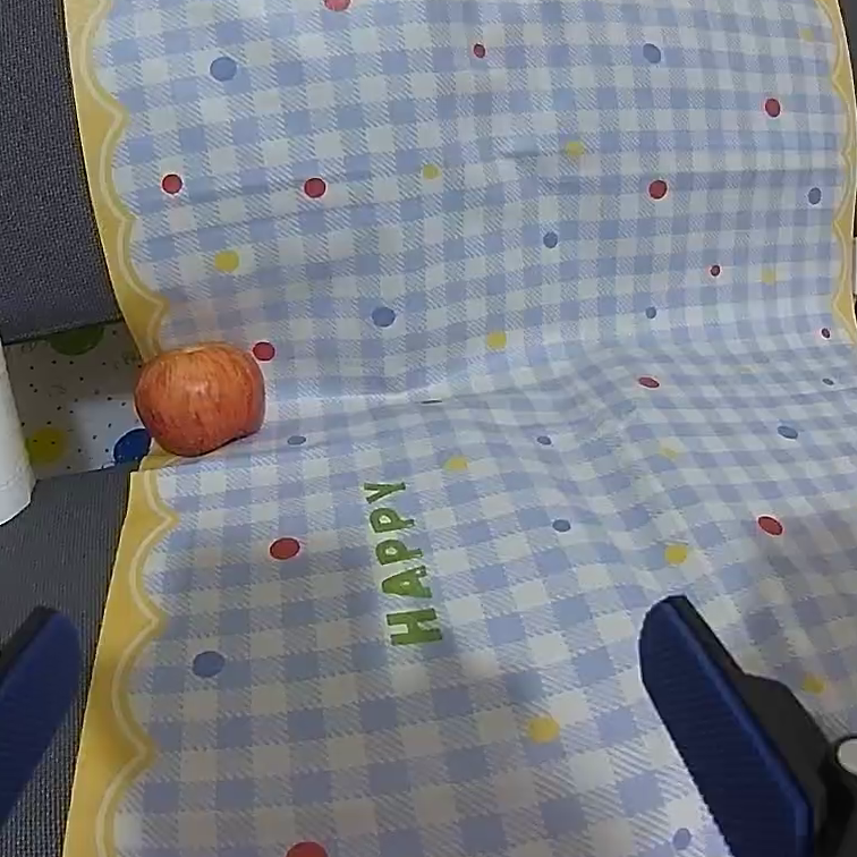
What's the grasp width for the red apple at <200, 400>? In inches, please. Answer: It measures about 3.2 inches.
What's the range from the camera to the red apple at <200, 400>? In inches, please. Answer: It's roughly 16.2 inches from the lens.
